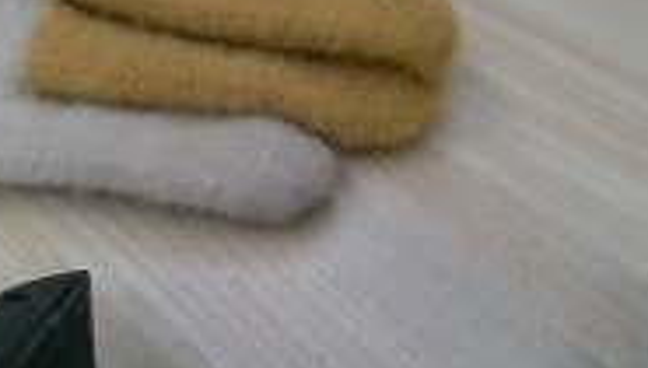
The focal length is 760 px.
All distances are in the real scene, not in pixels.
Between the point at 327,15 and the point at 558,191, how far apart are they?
4.6 centimetres

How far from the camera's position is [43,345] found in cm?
7.1

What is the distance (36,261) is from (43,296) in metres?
0.039

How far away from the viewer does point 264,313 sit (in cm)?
11.0

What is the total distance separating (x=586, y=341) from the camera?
0.357ft

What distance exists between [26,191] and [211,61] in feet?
0.120

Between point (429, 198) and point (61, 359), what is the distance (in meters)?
0.066

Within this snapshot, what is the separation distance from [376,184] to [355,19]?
2.6 cm

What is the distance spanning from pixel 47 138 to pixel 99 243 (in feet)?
0.061

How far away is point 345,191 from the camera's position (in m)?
0.123

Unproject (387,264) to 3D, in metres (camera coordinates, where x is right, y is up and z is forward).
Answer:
(0.009, -0.012, 0.116)

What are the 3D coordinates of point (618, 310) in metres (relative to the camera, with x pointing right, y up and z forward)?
(0.043, -0.019, 0.112)

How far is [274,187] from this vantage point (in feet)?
0.380

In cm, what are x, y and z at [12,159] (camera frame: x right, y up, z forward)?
(-4.9, 0.4, 11.8)

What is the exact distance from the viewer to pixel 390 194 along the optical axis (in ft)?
0.404

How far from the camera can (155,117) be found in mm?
119

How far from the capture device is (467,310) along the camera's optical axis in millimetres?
111

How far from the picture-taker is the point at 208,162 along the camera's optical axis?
0.381ft
